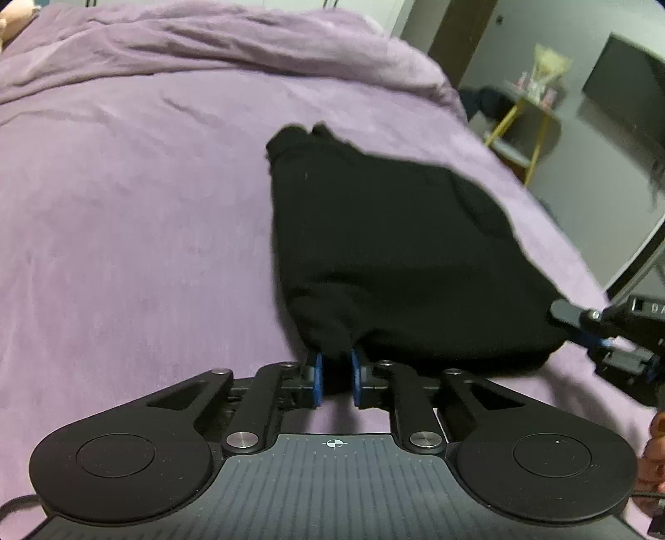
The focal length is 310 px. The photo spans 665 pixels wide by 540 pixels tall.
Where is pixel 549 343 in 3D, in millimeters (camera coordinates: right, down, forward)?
(164, 51, 188)

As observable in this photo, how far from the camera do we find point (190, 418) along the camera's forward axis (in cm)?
6.4

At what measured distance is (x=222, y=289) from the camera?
18.9 centimetres

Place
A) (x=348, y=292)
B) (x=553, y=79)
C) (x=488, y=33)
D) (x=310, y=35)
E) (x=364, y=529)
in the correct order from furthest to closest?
(x=488, y=33), (x=553, y=79), (x=310, y=35), (x=348, y=292), (x=364, y=529)

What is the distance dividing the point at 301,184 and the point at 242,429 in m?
0.203

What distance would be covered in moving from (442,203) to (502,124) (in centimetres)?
181.1

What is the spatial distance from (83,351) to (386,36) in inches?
39.98

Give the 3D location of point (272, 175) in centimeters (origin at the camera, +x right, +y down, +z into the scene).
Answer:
(-5.6, -9.5, 28.2)

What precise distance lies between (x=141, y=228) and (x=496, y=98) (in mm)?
2320

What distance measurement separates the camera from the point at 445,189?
0.304 m

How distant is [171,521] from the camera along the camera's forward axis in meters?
0.035

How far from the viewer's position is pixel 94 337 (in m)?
0.137

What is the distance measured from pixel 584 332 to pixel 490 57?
3017 mm

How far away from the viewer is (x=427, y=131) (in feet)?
1.735

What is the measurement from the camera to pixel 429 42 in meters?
2.836

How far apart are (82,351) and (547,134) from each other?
238.5cm

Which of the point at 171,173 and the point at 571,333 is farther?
the point at 171,173

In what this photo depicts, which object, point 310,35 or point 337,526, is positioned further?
point 310,35

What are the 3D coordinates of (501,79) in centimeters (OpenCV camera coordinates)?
(141.8, -164.9, 193.2)

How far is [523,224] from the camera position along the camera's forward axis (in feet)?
1.264

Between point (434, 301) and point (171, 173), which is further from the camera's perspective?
point (171, 173)

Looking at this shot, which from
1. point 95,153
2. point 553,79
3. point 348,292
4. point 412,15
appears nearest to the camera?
point 348,292

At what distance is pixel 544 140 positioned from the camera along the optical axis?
1.615 metres
